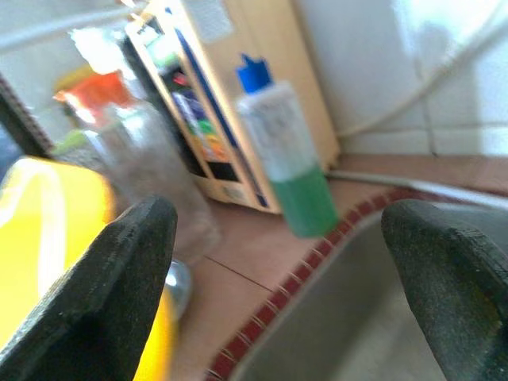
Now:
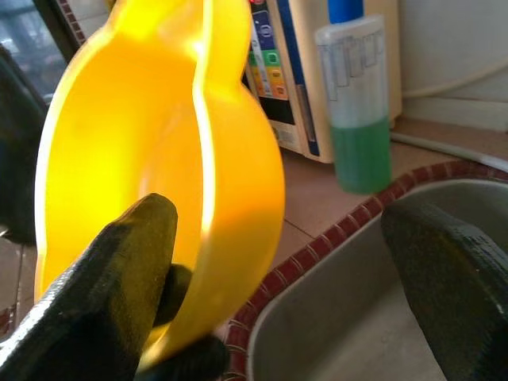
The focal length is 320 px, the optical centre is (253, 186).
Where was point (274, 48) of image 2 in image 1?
[206, 118]
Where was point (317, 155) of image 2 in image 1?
[266, 206]
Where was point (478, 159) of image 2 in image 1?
[410, 185]
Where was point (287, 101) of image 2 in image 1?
[229, 163]
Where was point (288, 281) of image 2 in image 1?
[251, 340]
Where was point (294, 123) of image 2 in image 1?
[239, 181]
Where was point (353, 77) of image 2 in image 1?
[276, 137]
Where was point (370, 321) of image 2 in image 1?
[348, 361]
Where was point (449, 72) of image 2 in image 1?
[370, 111]
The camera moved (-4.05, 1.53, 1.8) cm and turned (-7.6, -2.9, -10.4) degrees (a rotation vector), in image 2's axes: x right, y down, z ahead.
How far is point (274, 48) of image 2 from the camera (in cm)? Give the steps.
Match in image 1: (206, 118)
Lens distortion: small
With the camera's turn undone = (206, 118) rotated by (7.6, 2.9, 10.4) degrees = (238, 67)
Shift in x = 238 - 274 = -36 px
Pixels from centre = 238 - 253 = -15 px
Depth = (focal length * move right - pixels from centre * move ahead) / shift = (320 * (-4.05) - (-15) * 1.8) / (-36) = (-1296 - (-27)) / (-36) = -1269 / (-36) = 35.2 cm
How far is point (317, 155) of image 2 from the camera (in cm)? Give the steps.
Match in image 1: (266, 206)
Lens distortion: small
With the camera's turn undone = (266, 206) rotated by (7.6, 2.9, 10.4) degrees = (282, 167)
Shift in x = 282 - 317 = -35 px
Pixels from centre = 282 - 253 = 29 px
Depth = (focal length * move right - pixels from centre * move ahead) / shift = (320 * (-4.05) - 29 * 1.8) / (-35) = (-1296 - 52.2) / (-35) = -1348.2 / (-35) = 38.5 cm
